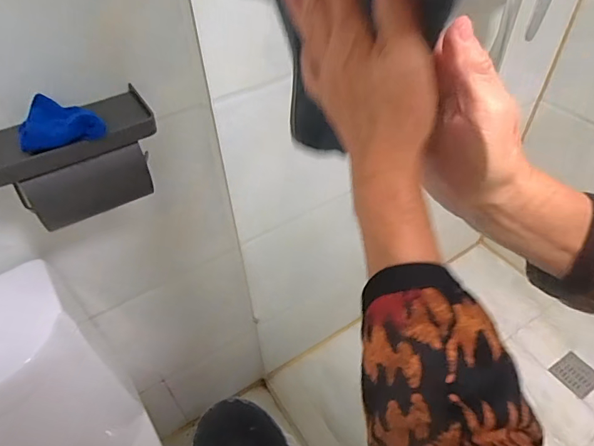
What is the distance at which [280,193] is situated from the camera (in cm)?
80.3

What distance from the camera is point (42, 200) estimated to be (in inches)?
17.72

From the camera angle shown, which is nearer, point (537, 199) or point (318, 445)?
point (537, 199)

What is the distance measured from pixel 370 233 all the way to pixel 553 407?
3.855ft

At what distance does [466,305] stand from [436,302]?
0.64 inches

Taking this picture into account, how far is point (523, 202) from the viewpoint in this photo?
0.248 meters

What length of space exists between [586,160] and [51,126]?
1124 millimetres

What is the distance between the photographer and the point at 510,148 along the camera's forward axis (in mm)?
235

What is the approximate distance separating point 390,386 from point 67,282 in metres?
0.565

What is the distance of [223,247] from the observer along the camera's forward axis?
0.790 meters

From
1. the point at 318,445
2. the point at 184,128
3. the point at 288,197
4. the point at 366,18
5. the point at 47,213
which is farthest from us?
the point at 318,445

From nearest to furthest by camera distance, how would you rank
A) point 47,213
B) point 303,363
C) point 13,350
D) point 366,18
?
point 366,18, point 47,213, point 13,350, point 303,363

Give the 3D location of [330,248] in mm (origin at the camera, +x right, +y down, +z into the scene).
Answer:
(72, 56, 926)

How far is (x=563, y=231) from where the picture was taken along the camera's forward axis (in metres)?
0.256

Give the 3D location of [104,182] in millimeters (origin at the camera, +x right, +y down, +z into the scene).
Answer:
(-215, -45, 481)

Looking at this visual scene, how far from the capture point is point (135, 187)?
513mm

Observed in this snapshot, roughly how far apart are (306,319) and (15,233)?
2.306 feet

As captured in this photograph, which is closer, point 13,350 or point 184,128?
point 13,350

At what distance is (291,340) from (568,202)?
3.153ft

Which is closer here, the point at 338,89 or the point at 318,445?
the point at 338,89

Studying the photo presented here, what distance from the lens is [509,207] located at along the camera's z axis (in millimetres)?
251

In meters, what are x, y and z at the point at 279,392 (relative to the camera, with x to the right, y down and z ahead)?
(-0.047, 0.455, 1.162)

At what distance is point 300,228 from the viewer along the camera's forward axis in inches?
34.35
